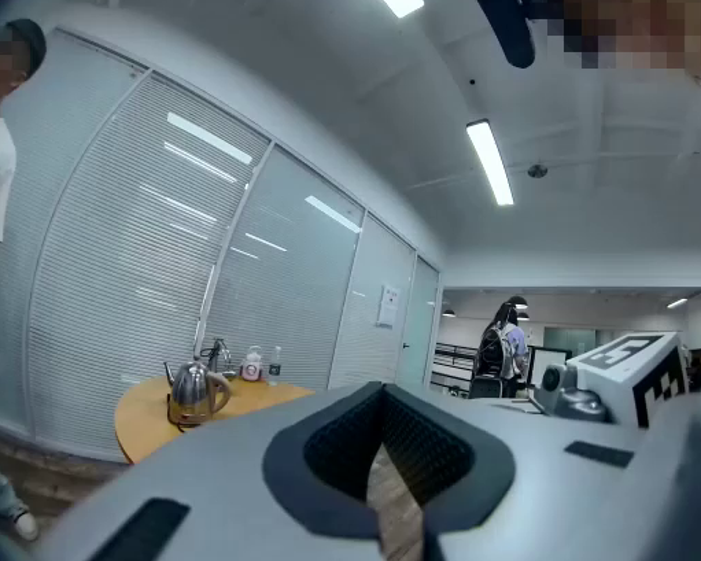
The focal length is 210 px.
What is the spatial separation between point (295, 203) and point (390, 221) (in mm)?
1234

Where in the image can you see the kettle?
(194, 387)

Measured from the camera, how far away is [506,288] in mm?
2724

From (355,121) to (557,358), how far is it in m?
3.285

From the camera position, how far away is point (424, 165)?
8.884ft

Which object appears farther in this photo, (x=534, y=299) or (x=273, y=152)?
(x=534, y=299)

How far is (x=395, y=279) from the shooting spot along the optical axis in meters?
2.447

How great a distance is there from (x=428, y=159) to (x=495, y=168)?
124.6 centimetres

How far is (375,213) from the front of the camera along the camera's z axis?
217.3 cm

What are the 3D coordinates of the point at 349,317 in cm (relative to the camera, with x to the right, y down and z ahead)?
(-1.6, 34.5, 191.0)

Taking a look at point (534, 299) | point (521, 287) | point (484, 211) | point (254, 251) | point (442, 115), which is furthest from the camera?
point (534, 299)

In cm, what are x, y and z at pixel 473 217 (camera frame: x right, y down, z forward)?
(231.5, -122.7, 340.9)

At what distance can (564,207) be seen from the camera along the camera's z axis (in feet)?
7.408

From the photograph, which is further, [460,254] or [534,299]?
[534,299]

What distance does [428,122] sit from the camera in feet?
6.699

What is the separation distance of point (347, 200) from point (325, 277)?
0.790 meters

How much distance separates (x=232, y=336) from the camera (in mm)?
1247

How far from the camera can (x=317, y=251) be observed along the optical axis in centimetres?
170.5
